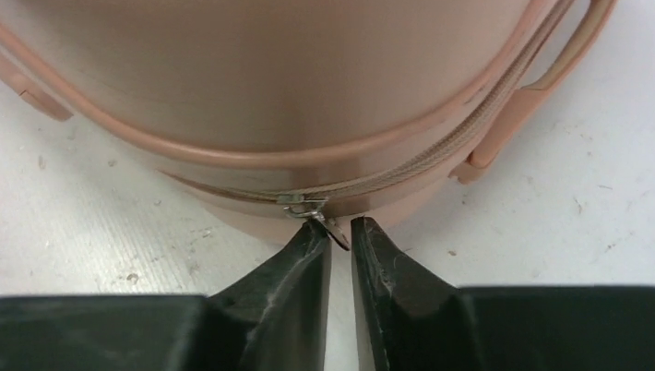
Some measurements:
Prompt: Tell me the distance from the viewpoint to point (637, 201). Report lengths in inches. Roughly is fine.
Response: Maybe 10 in.

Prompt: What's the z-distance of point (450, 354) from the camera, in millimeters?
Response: Close to 33 mm.

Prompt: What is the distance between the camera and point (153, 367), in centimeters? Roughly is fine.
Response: I'd say 3 cm.

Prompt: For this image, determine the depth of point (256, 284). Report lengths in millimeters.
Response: I'd say 85 mm.

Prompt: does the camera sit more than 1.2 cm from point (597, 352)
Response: Yes

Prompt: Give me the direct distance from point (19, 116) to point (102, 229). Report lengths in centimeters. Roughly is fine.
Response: It comes to 11 cm.

